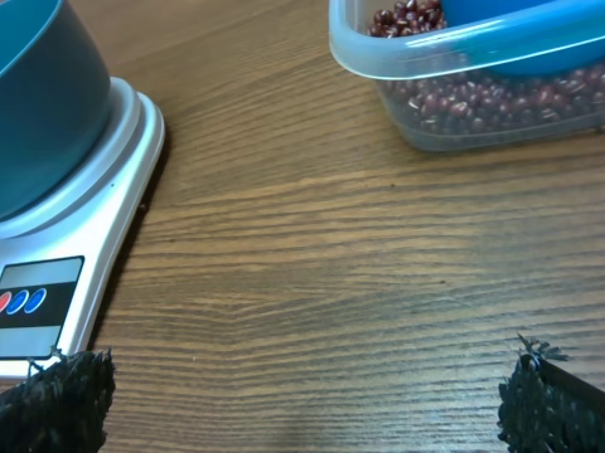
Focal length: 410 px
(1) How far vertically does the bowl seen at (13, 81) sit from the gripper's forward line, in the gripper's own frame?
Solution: 5.3 cm up.
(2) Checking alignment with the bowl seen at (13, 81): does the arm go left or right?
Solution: Left.
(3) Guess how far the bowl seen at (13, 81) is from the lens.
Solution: About 19.2 cm.
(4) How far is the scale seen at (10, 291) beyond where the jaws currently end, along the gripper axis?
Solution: About 12.4 cm.
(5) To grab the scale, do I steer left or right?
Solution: Left.
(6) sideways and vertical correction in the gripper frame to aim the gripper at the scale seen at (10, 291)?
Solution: 17.6 cm left and 6.1 cm down.
